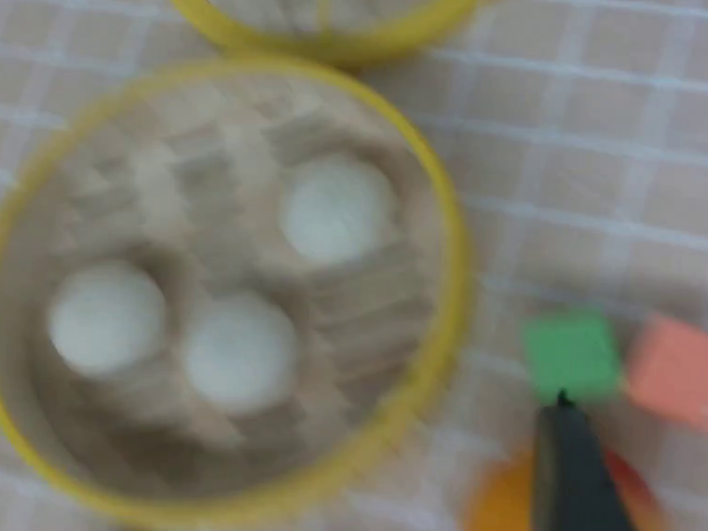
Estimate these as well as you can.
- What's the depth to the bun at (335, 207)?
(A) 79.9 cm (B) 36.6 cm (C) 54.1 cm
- B
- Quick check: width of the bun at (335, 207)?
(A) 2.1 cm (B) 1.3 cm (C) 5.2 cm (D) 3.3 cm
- C
